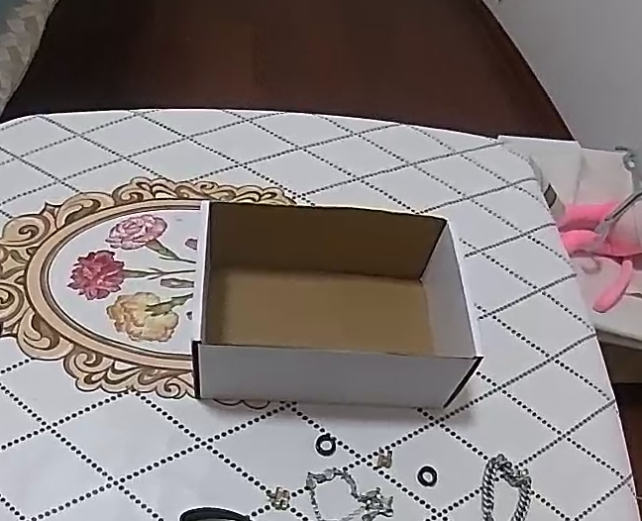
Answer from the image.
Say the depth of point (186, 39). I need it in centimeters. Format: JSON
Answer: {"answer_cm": 152.6}
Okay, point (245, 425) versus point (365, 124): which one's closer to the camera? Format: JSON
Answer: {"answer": "point (245, 425)"}
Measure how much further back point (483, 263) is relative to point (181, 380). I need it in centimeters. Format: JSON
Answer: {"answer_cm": 11.9}
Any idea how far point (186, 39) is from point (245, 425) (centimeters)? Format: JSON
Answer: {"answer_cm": 137.0}
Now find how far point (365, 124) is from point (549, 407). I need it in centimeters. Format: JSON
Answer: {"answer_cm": 33.4}
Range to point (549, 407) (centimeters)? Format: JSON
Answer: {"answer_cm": 43.9}
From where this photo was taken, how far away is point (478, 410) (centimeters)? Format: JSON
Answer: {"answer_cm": 42.7}
